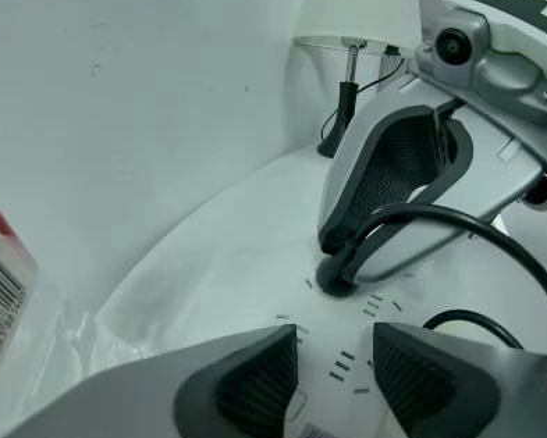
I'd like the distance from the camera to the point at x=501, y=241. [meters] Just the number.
0.057
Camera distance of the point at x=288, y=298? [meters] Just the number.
0.140
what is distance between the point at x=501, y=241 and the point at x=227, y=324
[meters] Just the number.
0.169
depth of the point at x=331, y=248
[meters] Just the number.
0.114
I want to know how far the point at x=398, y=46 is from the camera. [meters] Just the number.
0.194
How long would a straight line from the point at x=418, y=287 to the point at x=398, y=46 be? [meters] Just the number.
0.291
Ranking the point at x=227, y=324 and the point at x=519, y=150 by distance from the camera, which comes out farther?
point at x=227, y=324
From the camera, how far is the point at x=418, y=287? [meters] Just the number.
0.117
